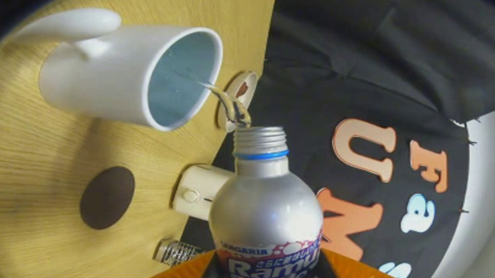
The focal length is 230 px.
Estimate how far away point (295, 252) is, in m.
0.107
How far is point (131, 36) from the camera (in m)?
0.071
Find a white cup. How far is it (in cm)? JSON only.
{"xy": [123, 73], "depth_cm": 7.2}
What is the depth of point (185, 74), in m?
0.130
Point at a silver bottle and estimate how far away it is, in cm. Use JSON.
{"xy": [265, 216], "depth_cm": 10.2}
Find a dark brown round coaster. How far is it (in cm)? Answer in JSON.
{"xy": [105, 201], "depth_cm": 20.9}
